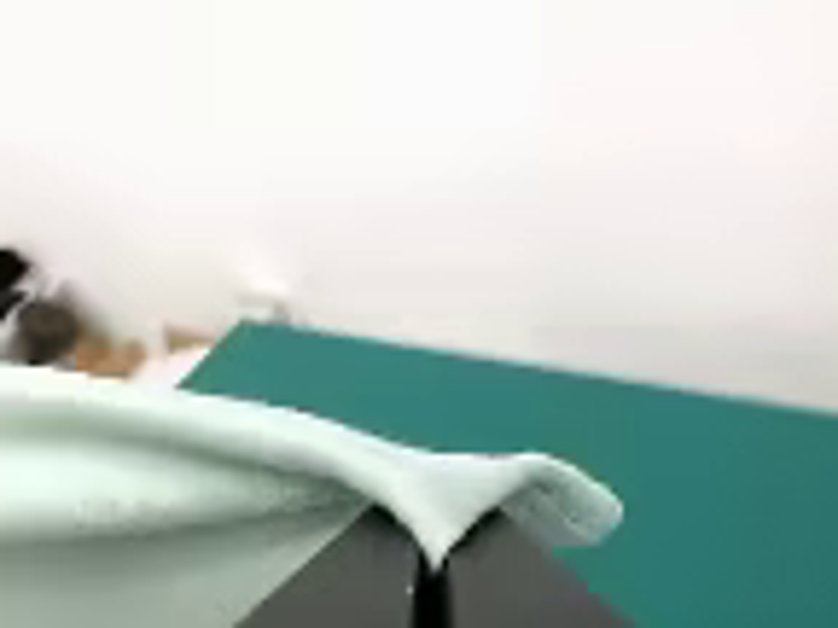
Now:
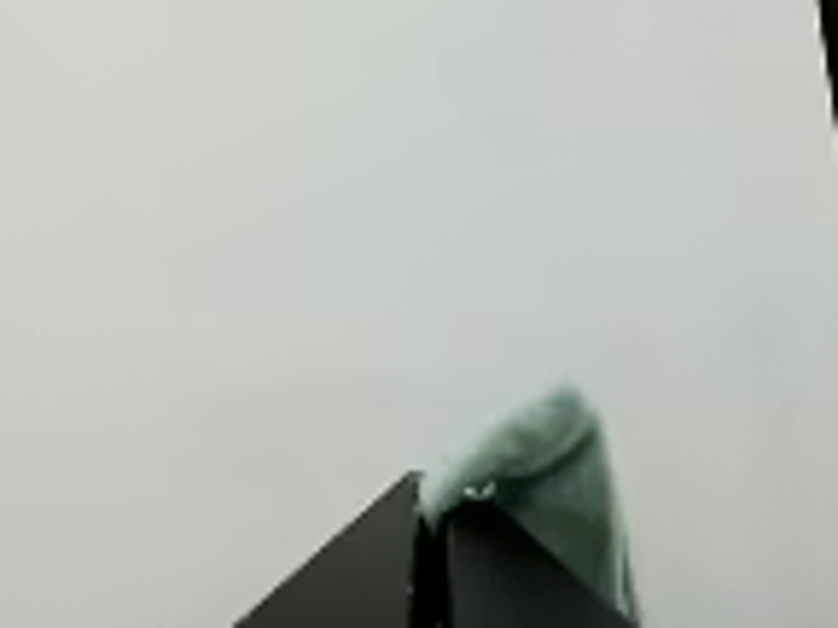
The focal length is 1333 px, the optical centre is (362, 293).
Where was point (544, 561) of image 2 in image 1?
on the gripper
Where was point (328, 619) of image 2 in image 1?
on the gripper
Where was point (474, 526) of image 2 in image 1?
on the gripper
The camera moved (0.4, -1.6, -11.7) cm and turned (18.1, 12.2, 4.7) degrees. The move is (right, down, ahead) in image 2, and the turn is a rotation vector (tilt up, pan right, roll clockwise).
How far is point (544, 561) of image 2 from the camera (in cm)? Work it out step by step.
Match in image 1: it moves with the camera, so can't triangulate
Depth by eye ≈ 13.5 cm
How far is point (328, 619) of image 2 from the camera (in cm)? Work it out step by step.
Match in image 1: it moves with the camera, so can't triangulate
Depth by eye ≈ 12.3 cm
